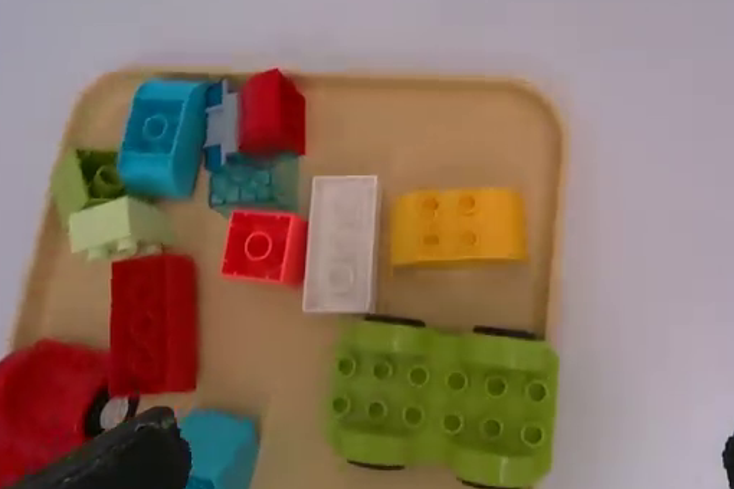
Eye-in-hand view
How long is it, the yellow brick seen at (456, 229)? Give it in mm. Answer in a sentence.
From one end to the other, the yellow brick seen at (456, 229) is roughly 61 millimeters.

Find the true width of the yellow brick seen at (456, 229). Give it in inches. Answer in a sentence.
The true width of the yellow brick seen at (456, 229) is 1.3 inches.

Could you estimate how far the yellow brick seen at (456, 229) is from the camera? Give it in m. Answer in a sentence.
From the viewpoint of this photo, the yellow brick seen at (456, 229) is 0.244 meters away.

